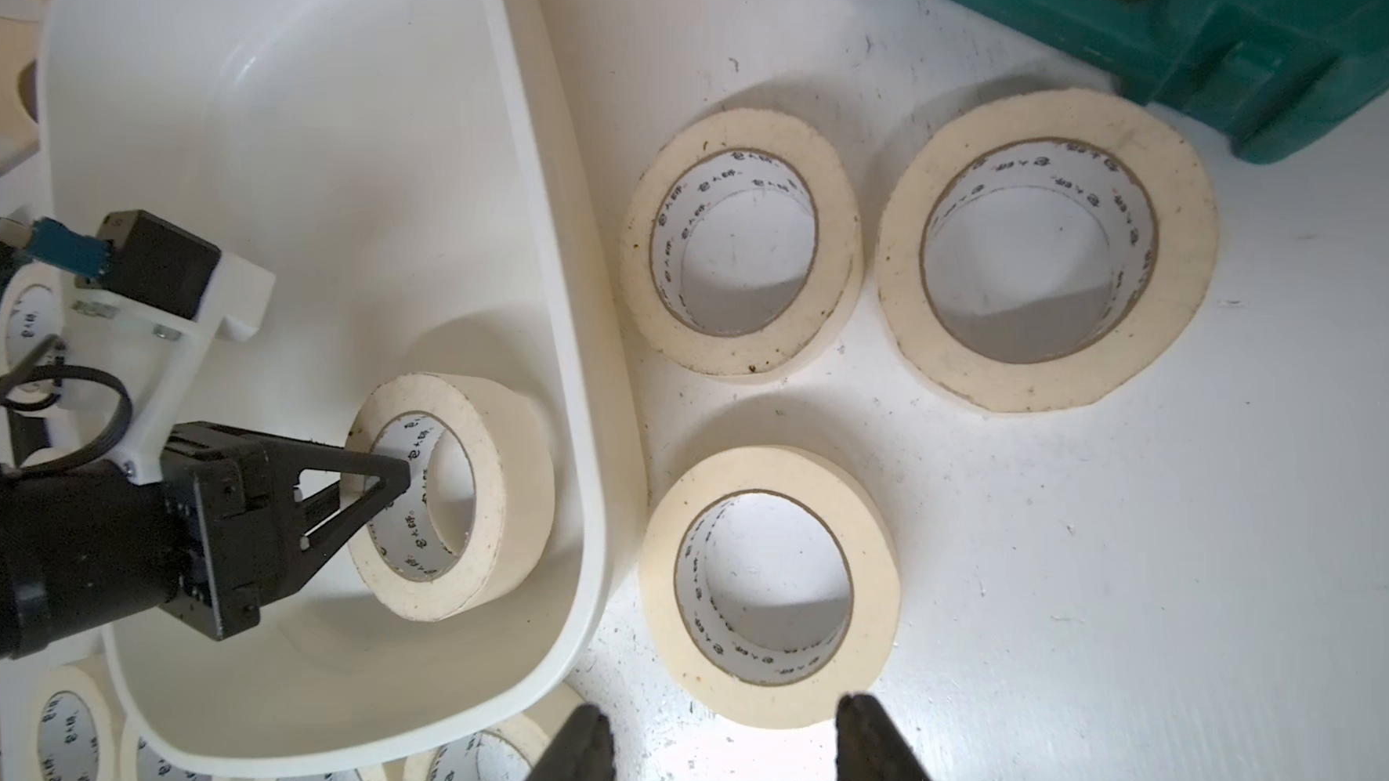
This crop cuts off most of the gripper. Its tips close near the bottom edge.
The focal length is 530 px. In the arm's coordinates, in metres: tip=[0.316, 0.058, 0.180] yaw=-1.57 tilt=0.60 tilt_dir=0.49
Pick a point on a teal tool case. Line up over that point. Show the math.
Teal tool case: at (1269, 56)
Where the gripper would land: (820, 569)
Gap right in the image ≈ 0.153 m
Gap up in the image ≈ 0.174 m
Image right, in the arm's axes = (cos(yaw), sin(yaw)) = (cos(-1.57), sin(-1.57)) = (0.001, -1.000)
Image up, in the arm's axes = (-sin(yaw), cos(yaw)) = (1.000, 0.001)
Move = gap right · image right + gap up · image up = 0.153 · (0.001, -1.000) + 0.174 · (1.000, 0.001) = (0.174, -0.153) m
Target = tip + move = (0.316, 0.058) + (0.174, -0.153) = (0.490, -0.095) m
Length of the move = √(0.174² + (-0.153)²) = 0.232 m
Lined up already (within 0.02 m)? 0.232 ≥ 0.02, so no
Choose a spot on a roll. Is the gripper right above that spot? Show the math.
Roll: at (1081, 143)
Where the gripper would land: (820, 569)
Gap right in the image ≈ 0.102 m
Gap up in the image ≈ 0.161 m
Image right, in the arm's axes = (cos(yaw), sin(yaw)) = (cos(-1.57), sin(-1.57)) = (0.001, -1.000)
Image up, in the arm's axes = (-sin(yaw), cos(yaw)) = (1.000, 0.001)
Move = gap right · image right + gap up · image up = 0.102 · (0.001, -1.000) + 0.161 · (1.000, 0.001) = (0.161, -0.102) m
Target = tip + move = (0.316, 0.058) + (0.161, -0.102) = (0.477, -0.044) m
Length of the move = √(0.161² + (-0.102)²) = 0.191 m
Lined up (within 0.02 m)? 0.191 ≥ 0.02, so no
